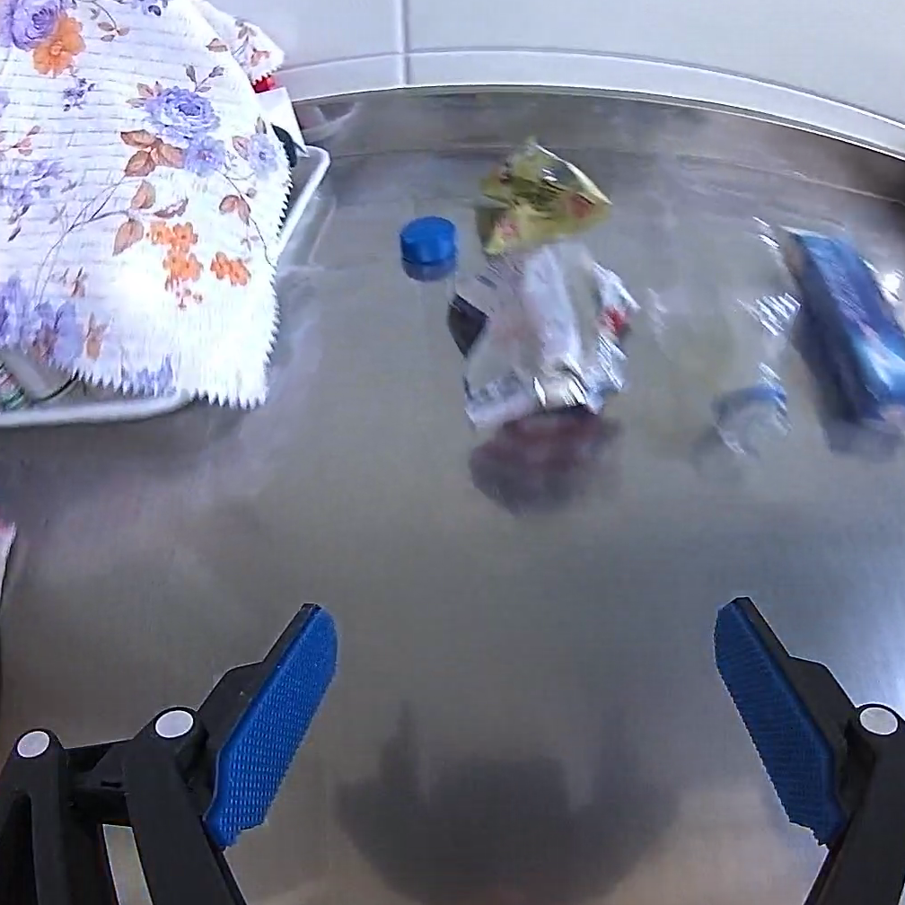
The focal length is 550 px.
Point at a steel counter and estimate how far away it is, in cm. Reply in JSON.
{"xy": [531, 551], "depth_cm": 19.3}
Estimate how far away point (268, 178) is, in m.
0.238
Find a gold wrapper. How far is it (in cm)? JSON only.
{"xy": [535, 197], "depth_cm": 27.3}
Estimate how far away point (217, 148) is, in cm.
20.4
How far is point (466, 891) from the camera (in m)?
0.127
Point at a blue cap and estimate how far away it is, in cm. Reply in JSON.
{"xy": [430, 245], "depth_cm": 27.4}
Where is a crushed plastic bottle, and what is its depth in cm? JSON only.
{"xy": [755, 413], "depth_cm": 20.1}
